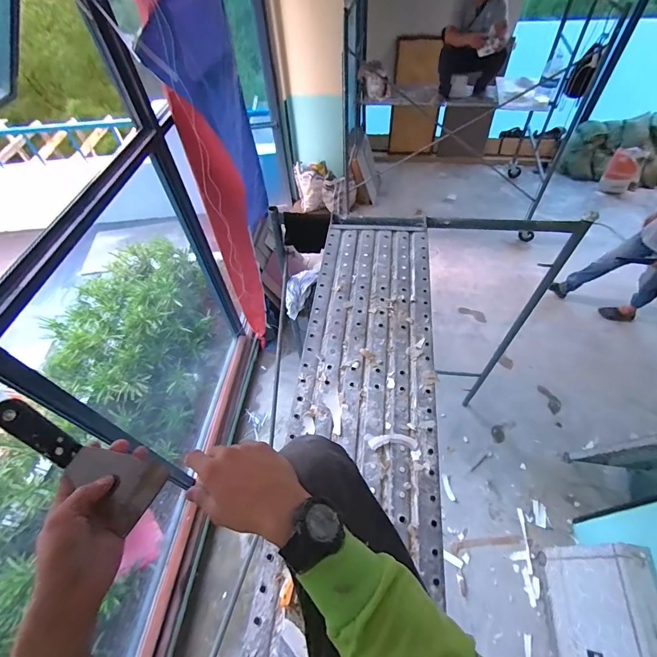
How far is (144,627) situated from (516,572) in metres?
2.02

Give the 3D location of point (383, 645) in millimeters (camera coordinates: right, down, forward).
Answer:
(45, 259, 286)

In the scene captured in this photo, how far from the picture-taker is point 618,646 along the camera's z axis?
1.47 meters

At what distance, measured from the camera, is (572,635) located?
5.671 feet

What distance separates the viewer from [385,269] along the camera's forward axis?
120.9 centimetres

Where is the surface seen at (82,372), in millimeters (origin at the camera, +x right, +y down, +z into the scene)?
(-1614, 288, 2301)

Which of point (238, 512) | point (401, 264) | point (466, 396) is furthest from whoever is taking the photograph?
point (466, 396)

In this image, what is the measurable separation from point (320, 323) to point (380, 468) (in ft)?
1.50

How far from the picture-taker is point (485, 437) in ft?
8.17

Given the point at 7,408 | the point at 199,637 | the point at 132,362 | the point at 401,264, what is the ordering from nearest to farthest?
the point at 7,408 < the point at 401,264 < the point at 199,637 < the point at 132,362

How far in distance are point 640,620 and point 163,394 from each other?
272.5 cm

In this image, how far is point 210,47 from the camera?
189.0 centimetres

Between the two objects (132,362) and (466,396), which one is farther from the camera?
(466,396)

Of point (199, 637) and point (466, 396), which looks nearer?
point (199, 637)

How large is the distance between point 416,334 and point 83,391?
2.27m

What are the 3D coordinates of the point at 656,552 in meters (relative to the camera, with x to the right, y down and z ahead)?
(1.436, 0.983, 1.537)

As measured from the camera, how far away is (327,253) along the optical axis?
4.192 feet

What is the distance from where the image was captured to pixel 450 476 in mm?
2302

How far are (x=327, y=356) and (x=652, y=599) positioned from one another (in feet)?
5.82

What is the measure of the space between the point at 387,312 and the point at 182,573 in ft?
6.31

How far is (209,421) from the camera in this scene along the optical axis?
2.49 metres

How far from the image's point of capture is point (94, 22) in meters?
1.23

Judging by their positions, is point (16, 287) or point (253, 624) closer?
point (253, 624)
